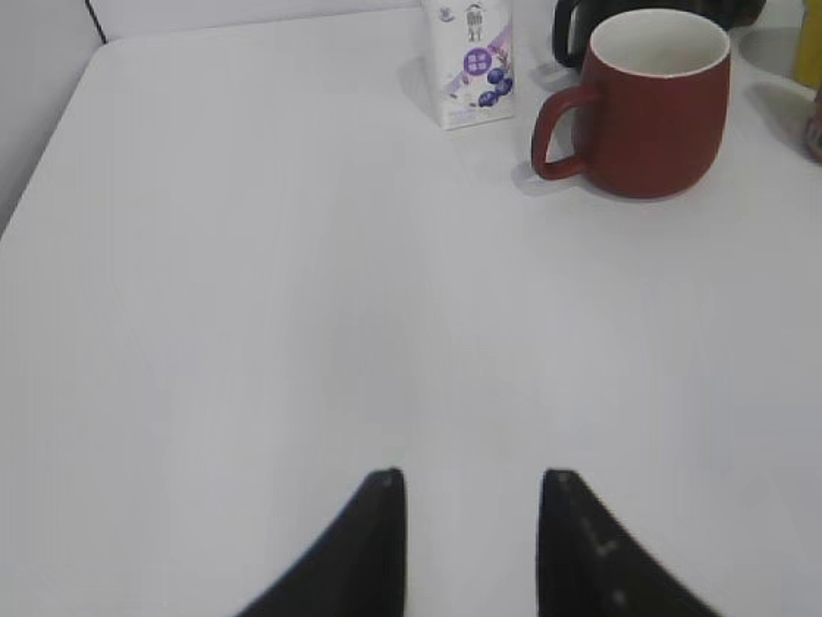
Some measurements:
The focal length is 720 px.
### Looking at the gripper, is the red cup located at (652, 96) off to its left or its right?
right

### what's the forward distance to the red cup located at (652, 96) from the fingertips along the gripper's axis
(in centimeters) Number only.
31.5

